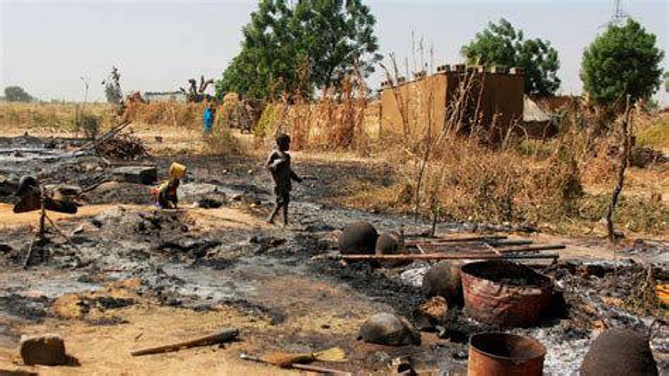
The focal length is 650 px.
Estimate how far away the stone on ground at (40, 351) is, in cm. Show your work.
Edge pixels: (19, 350), (66, 350)
True size ≈ 30.1 cm
Apparent size = 66 - 19 = 47 px
Distance = focal length × true size / apparent size = 650 × 30.1 / 47 = 416.3 cm
